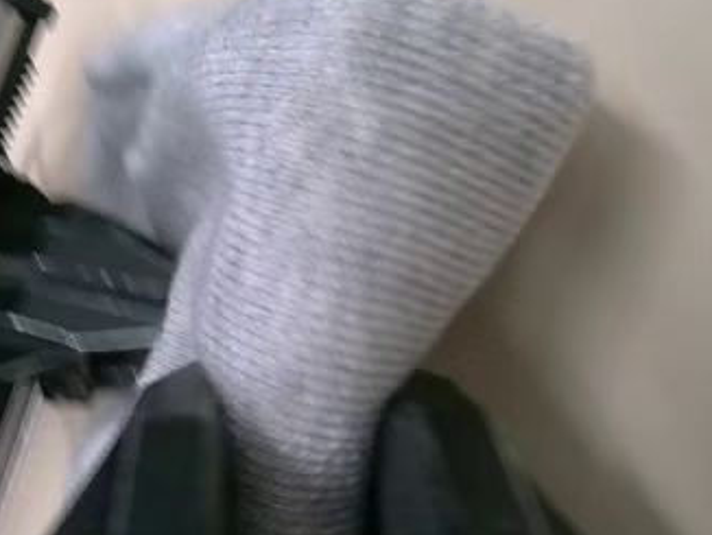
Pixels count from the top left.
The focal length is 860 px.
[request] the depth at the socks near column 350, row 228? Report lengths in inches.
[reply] 3.1in
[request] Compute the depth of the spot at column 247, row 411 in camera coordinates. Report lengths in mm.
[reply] 79mm
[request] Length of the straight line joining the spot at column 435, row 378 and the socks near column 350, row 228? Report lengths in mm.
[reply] 19mm
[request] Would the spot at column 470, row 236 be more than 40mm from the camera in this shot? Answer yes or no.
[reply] yes
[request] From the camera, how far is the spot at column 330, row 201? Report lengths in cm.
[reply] 8.0cm
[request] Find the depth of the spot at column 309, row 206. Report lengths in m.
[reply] 0.081m
